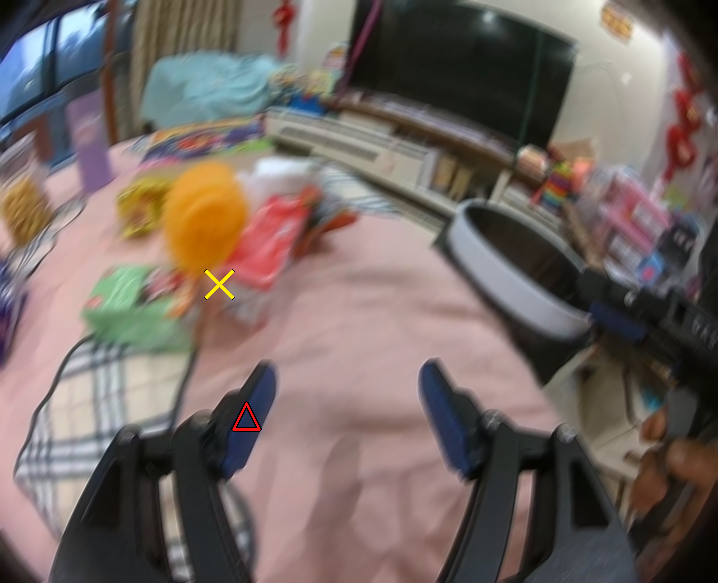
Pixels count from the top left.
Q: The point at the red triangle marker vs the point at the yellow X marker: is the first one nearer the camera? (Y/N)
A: Y.
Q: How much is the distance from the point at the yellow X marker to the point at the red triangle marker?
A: Approximately 93 millimetres.
